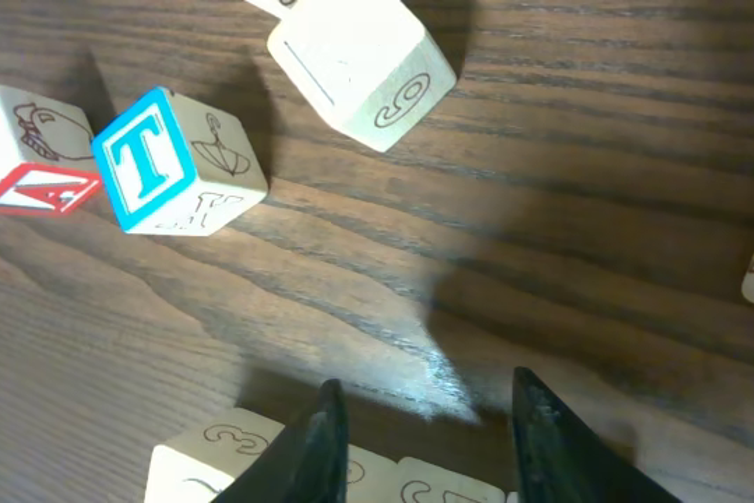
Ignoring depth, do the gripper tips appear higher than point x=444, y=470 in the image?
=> yes
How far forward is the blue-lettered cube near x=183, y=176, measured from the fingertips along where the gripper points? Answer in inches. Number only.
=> 1.6
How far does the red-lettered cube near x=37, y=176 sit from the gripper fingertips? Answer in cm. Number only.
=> 14.5
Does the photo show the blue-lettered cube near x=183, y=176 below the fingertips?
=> no
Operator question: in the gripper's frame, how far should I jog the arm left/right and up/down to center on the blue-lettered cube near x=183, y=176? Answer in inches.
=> left 2.4, then up 1.6
